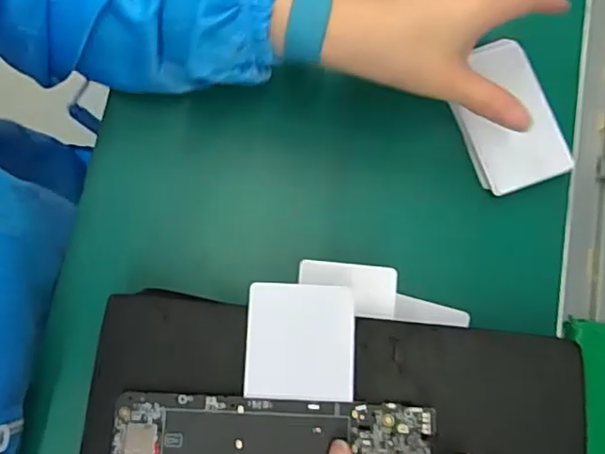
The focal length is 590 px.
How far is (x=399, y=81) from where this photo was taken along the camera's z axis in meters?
0.31

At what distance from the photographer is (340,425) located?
298 millimetres

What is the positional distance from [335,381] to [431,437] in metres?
0.05

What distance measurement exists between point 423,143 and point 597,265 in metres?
0.14

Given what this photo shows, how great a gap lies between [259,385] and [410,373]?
0.254 ft

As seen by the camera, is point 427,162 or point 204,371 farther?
point 427,162

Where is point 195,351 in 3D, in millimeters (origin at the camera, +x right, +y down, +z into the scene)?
(-55, 64, 309)

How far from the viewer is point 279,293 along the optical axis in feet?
1.02

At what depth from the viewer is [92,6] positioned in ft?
0.95

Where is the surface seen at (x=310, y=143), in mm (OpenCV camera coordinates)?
(5, -54, 379)

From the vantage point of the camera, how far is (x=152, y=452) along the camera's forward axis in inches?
11.53

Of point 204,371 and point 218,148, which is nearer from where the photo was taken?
point 204,371

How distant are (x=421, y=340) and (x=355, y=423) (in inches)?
2.14

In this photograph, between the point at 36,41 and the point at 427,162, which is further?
the point at 427,162

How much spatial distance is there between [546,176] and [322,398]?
0.639ft

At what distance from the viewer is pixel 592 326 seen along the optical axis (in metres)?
0.35

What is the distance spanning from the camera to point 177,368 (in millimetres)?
306

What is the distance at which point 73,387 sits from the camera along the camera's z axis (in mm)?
362

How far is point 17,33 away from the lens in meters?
0.29

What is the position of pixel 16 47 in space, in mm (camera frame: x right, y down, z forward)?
(-157, -99, 314)

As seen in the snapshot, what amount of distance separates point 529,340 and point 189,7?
250 mm
